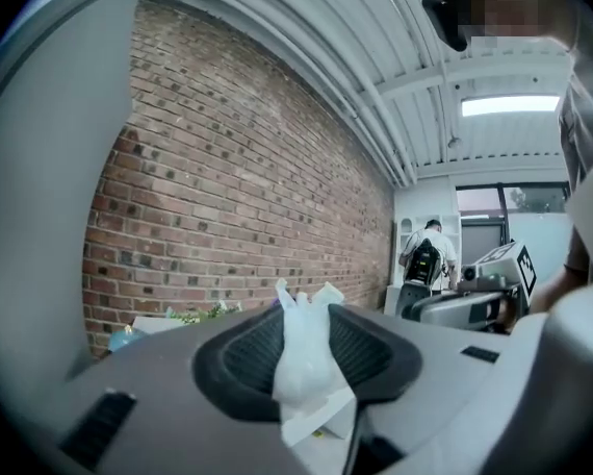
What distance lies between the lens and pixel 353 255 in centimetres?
148.6

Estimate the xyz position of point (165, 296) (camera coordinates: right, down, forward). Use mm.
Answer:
(-520, 236, 511)

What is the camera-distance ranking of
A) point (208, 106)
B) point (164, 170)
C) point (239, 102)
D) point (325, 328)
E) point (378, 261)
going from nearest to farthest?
point (325, 328)
point (164, 170)
point (208, 106)
point (239, 102)
point (378, 261)

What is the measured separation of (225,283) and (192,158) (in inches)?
22.34

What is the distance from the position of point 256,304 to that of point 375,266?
5.566ft

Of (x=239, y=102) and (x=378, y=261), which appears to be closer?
(x=239, y=102)

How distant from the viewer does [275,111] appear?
2.684 ft

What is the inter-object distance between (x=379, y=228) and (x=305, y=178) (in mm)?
1507

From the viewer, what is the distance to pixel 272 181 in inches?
32.90

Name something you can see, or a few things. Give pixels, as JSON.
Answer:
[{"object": "backpack", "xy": [427, 256]}]

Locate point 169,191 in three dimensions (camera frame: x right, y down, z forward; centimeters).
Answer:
(-50.1, -17.7, 51.2)

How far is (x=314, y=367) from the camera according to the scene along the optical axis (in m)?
0.083

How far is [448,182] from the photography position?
6.659 feet

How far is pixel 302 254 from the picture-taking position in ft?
3.304

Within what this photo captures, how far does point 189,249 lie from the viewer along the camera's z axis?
580mm

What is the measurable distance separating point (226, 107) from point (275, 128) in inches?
12.12

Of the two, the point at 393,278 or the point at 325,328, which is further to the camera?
the point at 393,278

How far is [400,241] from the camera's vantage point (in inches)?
89.30
